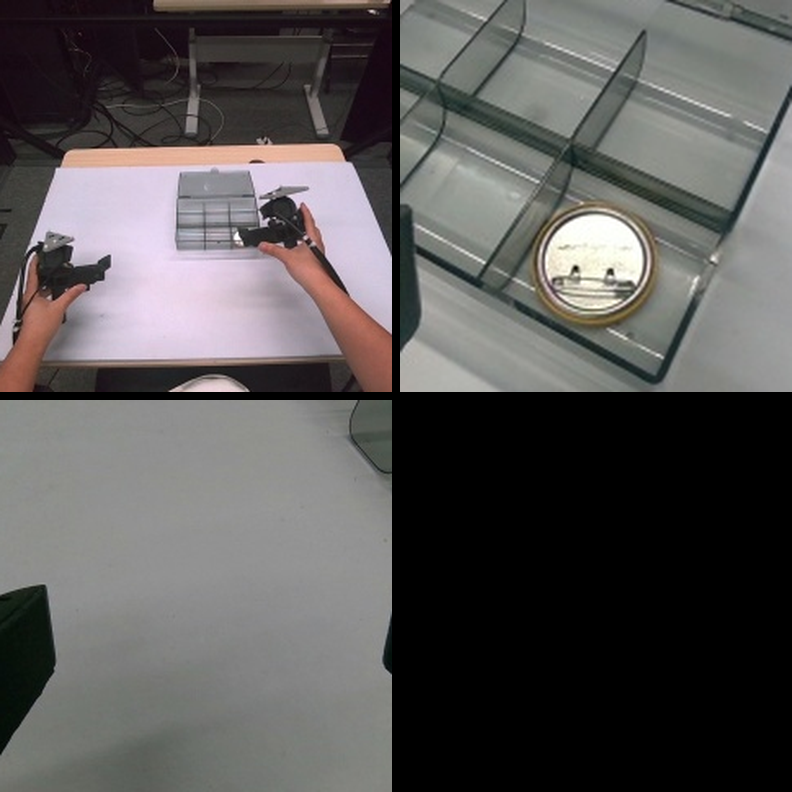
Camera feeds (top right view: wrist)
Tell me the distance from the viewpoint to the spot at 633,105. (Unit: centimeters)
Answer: Maybe 21.5 cm.
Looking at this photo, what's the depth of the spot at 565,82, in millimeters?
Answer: Maybe 222 mm.
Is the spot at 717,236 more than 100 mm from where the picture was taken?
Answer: yes
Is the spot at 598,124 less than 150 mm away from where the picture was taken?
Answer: no
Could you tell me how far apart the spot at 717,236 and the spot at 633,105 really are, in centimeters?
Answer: Approximately 6.6 cm.
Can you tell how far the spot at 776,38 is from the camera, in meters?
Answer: It's about 0.176 m away.
